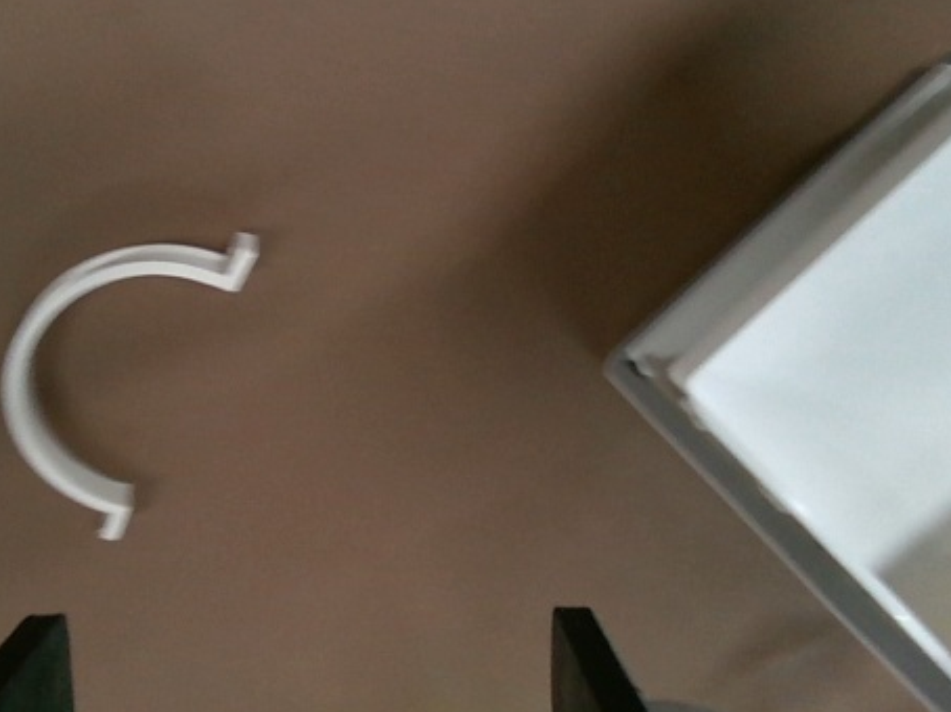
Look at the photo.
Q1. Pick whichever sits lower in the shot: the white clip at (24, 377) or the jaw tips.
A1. In the shot, the jaw tips appear lower than the white clip at (24, 377).

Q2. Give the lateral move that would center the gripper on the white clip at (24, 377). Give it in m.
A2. I'd say 0.174 meters to the left.

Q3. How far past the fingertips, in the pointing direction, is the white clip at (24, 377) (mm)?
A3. 272 millimeters ahead.

